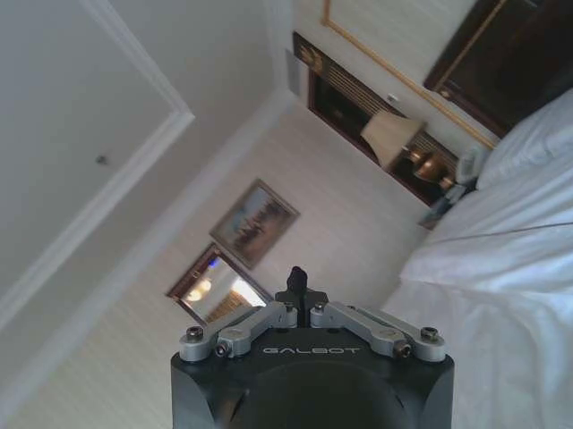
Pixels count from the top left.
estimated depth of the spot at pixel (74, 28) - 1.7 m
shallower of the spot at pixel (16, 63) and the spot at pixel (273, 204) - The spot at pixel (16, 63)
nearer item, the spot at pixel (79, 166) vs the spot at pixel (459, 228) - The spot at pixel (459, 228)
